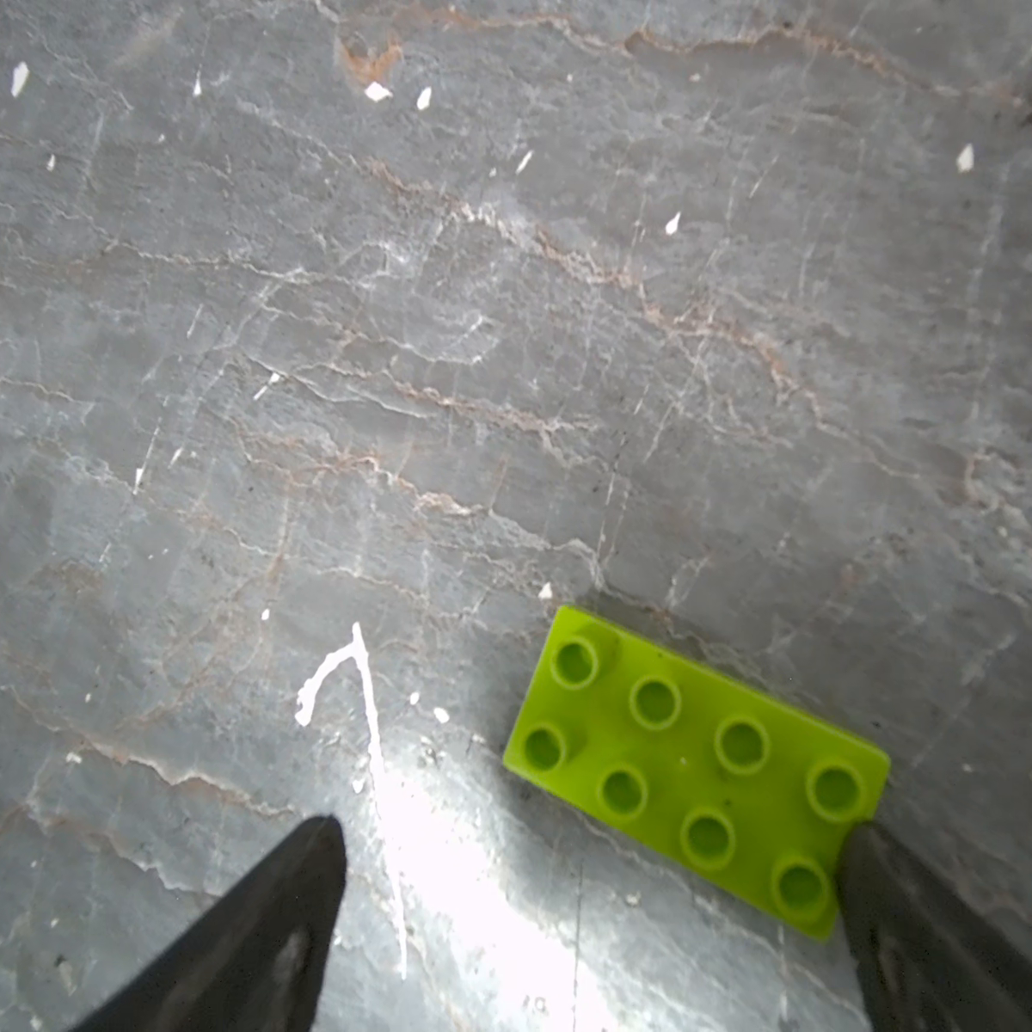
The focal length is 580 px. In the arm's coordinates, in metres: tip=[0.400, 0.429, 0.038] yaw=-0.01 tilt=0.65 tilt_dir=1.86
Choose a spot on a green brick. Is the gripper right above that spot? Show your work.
Green brick: pixel (706, 768)
Spot straight below the gripper: (600, 822)
Gap right in the picture ≈ 0.020 m
Gap up in the picture ≈ 0.009 m
Picture right, in the arm's axes = (cos(yaw), sin(yaw)) = (cos(-0.01), sin(-0.01)) = (1.000, -0.010)
Picture up, in the arm's axes = (-sin(yaw), cos(yaw)) = (0.010, 1.000)
Move = gap right × picture right + gap up × picture up = 0.020 × (1.000, -0.010) + 0.009 × (0.010, 1.000) = (0.020, 0.009) m
New position = tip + move = (0.400, 0.429) + (0.020, 0.009) = (0.420, 0.438) m
Distance to move = √(0.020² + 0.009²) = 0.022 m
Lined up (within 0.02 m)? 0.022 ≥ 0.02, so no
